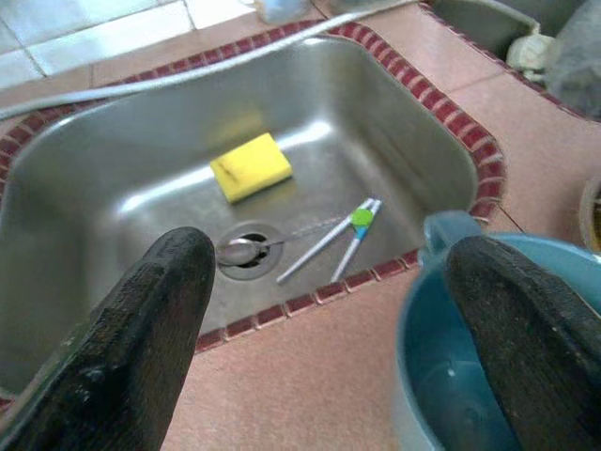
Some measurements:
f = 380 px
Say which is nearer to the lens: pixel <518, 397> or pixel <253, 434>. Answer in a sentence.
Pixel <518, 397> is nearer.

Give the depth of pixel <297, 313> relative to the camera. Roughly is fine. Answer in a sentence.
I'd estimate 223 millimetres.

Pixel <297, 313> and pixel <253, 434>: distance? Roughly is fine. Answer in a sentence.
It's about 67 millimetres.

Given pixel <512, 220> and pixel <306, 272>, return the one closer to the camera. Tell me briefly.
Pixel <512, 220>.

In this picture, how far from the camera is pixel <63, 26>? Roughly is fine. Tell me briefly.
Looks like 425 millimetres.

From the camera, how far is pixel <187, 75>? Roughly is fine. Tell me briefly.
Close to 417 millimetres.

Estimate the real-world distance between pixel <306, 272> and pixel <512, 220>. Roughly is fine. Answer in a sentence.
That's roughly 235 millimetres.

